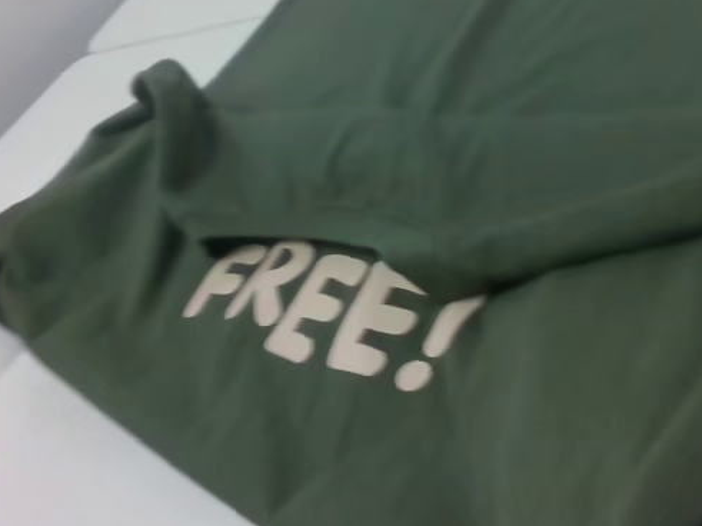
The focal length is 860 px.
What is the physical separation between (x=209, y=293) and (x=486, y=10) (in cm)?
20.8

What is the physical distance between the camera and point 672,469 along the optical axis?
22.3cm

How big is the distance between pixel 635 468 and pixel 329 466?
11.3 cm

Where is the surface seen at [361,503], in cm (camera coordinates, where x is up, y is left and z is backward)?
(-7.8, -0.3, -28.4)

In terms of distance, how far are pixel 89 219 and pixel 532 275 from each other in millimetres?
315

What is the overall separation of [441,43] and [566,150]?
5.66 inches

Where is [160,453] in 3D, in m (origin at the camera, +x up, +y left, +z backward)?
(-0.079, 0.079, -0.365)

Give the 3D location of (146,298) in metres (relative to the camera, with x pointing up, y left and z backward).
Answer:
(-0.018, 0.107, -0.455)

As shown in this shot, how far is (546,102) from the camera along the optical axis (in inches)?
14.84

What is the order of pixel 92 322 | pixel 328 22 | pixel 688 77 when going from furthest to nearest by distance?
pixel 328 22
pixel 92 322
pixel 688 77

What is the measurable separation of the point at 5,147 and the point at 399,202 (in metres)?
0.573

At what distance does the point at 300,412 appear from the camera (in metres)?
0.333

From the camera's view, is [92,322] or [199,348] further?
[92,322]

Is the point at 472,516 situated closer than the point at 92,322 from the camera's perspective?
Yes

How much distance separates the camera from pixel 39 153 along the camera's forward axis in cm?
76.6

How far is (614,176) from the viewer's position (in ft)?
1.058

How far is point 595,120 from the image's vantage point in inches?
13.79

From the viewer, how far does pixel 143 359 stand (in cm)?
41.8

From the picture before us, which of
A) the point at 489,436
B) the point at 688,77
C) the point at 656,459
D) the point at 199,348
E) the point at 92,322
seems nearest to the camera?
the point at 656,459

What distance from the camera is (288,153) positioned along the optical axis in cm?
48.0

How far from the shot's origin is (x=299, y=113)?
50.4 cm

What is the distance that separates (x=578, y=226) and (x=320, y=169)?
6.80 inches

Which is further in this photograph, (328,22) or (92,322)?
(328,22)
